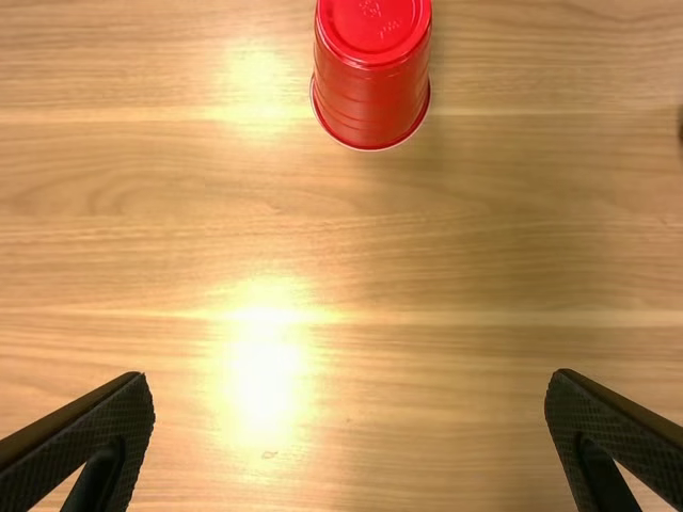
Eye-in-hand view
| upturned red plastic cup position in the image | (372, 69) |
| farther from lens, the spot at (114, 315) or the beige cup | can't see any beige cup |
